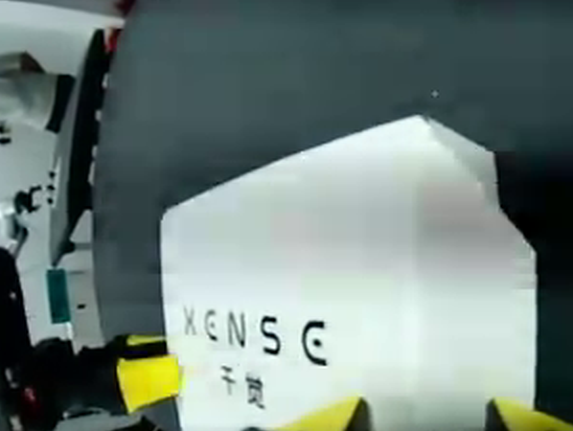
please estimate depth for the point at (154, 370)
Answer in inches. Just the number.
8.1
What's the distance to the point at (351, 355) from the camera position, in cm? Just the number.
11.8
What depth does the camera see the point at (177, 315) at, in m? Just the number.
0.225
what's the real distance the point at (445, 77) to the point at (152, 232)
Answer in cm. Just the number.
33.4
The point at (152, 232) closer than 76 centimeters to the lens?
yes
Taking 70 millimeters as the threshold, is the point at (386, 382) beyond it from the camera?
yes
